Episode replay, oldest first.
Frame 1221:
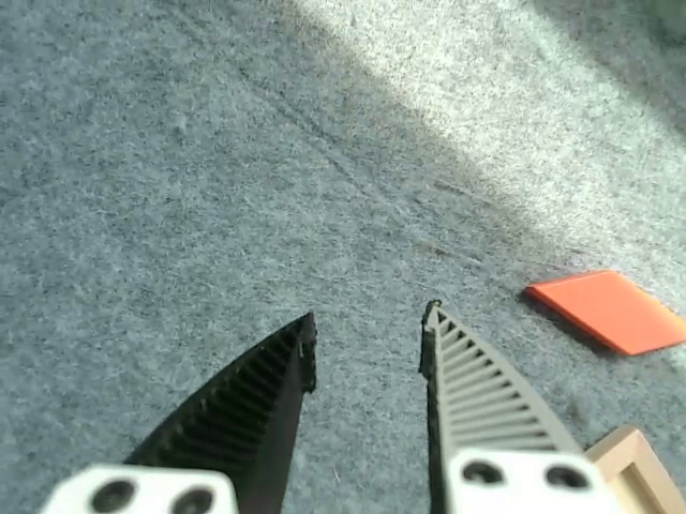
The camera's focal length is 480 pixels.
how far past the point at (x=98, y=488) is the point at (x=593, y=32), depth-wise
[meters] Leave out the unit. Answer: 0.137
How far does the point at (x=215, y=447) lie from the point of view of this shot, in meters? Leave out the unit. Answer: 0.089
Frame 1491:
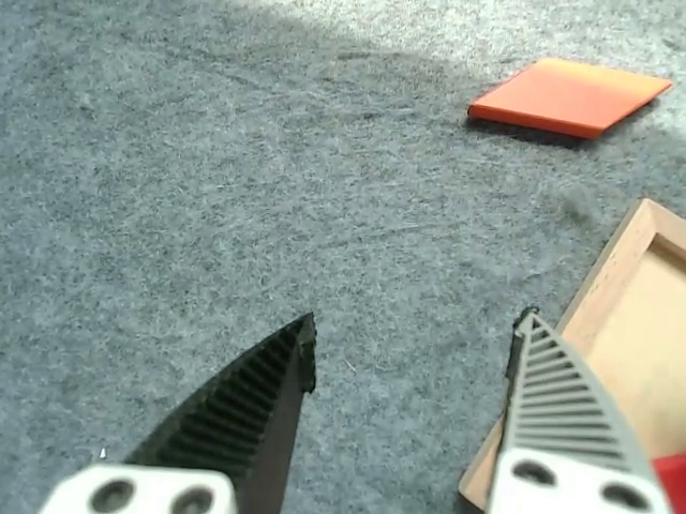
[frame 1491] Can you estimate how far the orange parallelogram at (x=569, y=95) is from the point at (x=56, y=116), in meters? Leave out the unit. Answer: 0.195
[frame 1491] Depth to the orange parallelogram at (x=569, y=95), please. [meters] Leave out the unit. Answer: 0.177
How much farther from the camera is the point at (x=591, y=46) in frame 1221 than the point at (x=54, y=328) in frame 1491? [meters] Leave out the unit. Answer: 0.031
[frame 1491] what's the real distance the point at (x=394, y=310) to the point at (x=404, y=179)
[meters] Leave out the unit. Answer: 0.049
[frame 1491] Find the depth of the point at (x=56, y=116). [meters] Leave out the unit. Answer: 0.190
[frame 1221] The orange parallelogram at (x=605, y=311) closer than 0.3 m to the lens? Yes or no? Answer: yes
